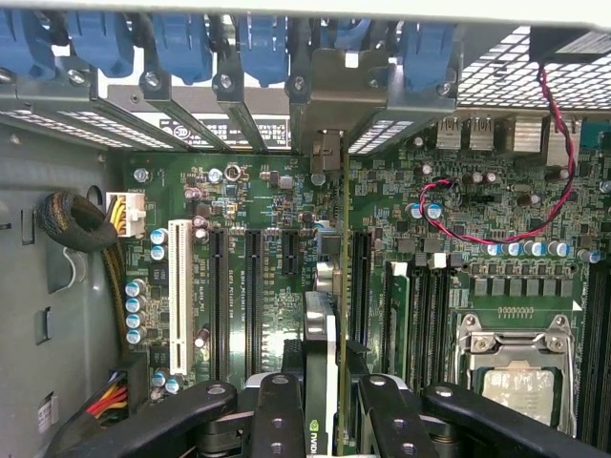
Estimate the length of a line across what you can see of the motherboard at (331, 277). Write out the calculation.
True size ≈ 27.4 cm
Endpoints: (127, 274), (590, 282)
Size in pixels = √((590 - 127)² + (282 - 274)²) = 463 px
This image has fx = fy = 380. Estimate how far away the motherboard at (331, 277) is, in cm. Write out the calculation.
Depth = focal length × true size / size in pixels = 380 × 27.4 / 463 = 22.5 cm
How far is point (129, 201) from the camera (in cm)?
19.3
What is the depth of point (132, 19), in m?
0.094
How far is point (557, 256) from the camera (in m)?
0.221
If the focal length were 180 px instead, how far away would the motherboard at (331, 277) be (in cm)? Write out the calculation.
Depth = focal length × true size / size in pixels = 180 × 27.4 / 463 = 10.7 cm
